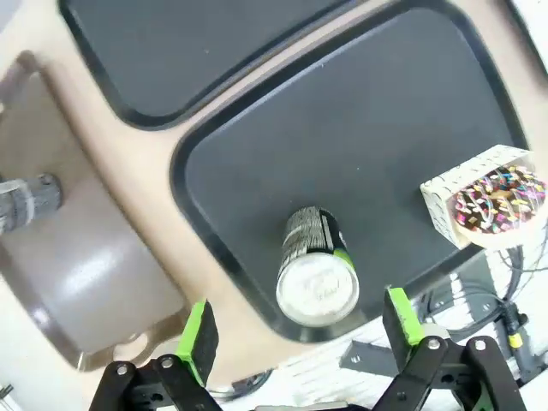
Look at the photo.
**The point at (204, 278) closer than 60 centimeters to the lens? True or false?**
True.

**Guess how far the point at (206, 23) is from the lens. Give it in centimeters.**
The point at (206, 23) sits about 24.7 centimeters away.

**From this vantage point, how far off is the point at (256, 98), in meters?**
I'd say 0.265 meters.

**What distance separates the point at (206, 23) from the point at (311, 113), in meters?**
Approximately 0.130 meters.

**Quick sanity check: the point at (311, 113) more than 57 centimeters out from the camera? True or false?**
False.

